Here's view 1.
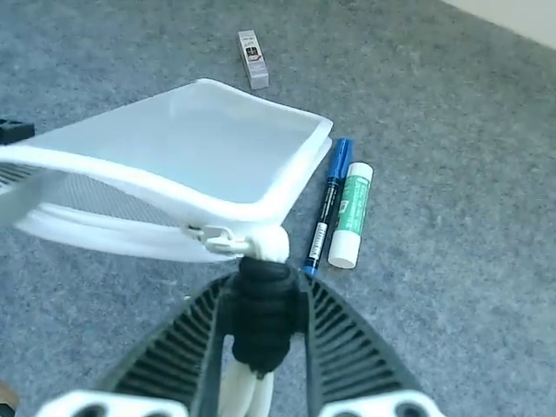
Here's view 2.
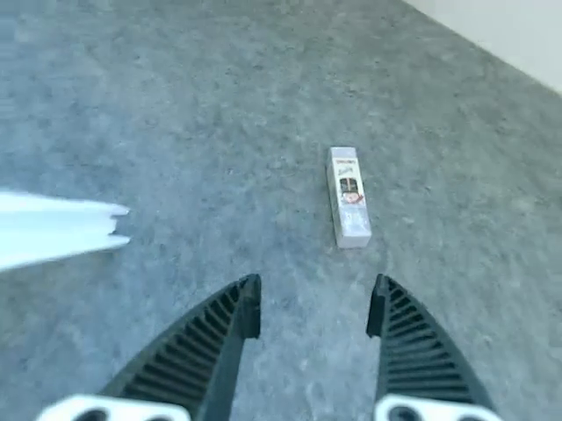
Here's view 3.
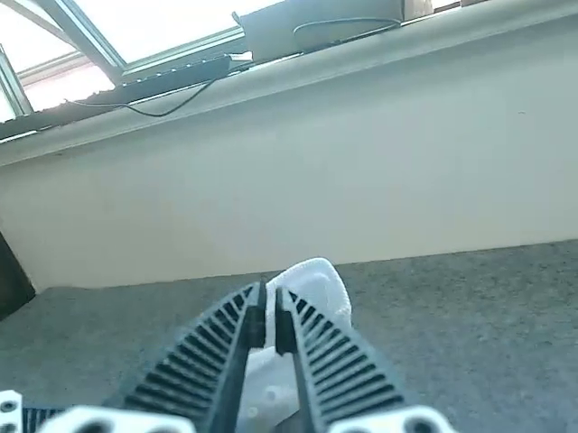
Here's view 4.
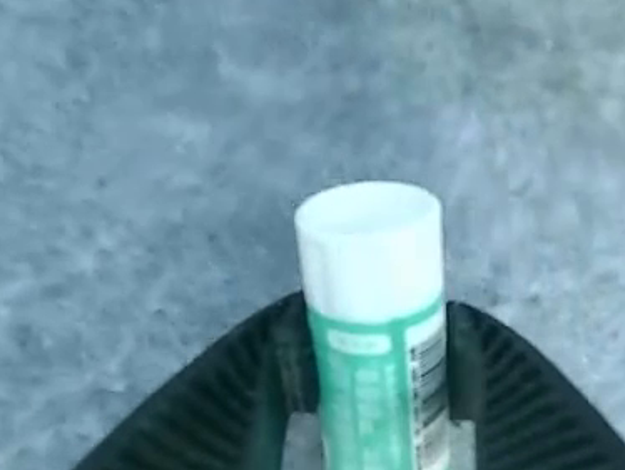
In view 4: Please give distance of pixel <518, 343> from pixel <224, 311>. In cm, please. 5.6
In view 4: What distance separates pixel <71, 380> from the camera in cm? 15.4
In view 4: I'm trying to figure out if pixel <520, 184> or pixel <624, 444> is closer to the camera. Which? pixel <624, 444>
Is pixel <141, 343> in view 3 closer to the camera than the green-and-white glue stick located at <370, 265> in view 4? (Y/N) N
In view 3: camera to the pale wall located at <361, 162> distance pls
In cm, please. 53.7
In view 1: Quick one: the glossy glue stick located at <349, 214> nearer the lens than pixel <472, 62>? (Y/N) Y
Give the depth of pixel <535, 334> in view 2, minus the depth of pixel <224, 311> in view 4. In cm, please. 6.4
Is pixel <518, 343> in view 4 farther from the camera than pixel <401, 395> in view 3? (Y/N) Y
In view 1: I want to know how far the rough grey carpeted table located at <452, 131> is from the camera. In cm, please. 34.3
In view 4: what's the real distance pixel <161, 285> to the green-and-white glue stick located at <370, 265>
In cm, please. 5.2
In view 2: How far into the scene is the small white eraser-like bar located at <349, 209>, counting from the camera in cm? 22.2
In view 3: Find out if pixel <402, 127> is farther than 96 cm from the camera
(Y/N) N
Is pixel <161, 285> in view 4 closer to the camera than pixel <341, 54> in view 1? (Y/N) Y
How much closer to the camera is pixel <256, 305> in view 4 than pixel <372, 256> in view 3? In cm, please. 43.1
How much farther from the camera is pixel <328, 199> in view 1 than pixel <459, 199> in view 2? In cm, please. 5.6
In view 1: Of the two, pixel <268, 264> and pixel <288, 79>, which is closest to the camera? pixel <268, 264>
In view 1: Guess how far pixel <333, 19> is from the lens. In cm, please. 40.5
